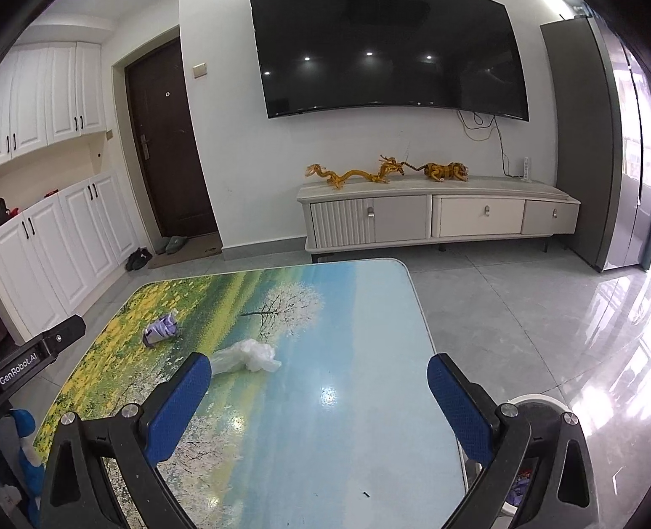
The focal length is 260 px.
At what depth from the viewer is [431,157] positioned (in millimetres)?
1315

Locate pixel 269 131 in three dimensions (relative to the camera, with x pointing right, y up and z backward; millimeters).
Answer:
(-302, 739, -1276)

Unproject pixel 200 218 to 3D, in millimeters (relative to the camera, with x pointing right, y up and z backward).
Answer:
(-1151, 442, -2172)

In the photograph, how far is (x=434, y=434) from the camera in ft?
0.584

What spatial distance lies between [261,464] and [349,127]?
1.431 meters

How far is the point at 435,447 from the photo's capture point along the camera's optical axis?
16.6cm

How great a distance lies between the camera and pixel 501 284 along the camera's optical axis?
1.066 m

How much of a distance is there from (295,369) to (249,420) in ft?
0.256

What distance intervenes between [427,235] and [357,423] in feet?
3.903

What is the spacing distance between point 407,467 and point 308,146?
4.685 feet

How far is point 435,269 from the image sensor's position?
1247 millimetres

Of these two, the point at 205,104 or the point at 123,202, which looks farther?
the point at 123,202

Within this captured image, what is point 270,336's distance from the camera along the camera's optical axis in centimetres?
32.2

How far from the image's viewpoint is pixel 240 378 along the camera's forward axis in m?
0.265

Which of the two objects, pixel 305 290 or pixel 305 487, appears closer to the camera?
pixel 305 487

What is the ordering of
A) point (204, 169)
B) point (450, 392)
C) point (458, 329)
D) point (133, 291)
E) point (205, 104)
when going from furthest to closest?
point (133, 291) > point (204, 169) > point (205, 104) > point (458, 329) > point (450, 392)

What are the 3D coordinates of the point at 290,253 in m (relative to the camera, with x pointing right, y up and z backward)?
(-0.219, 0.066, -1.605)

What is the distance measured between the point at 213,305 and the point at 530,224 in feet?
5.345

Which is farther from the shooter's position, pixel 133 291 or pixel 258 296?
pixel 133 291

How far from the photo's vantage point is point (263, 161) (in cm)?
136.2

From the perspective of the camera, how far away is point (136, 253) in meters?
1.923

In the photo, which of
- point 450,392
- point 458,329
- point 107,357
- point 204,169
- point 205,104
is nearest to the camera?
point 450,392

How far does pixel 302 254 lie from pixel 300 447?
140.7cm
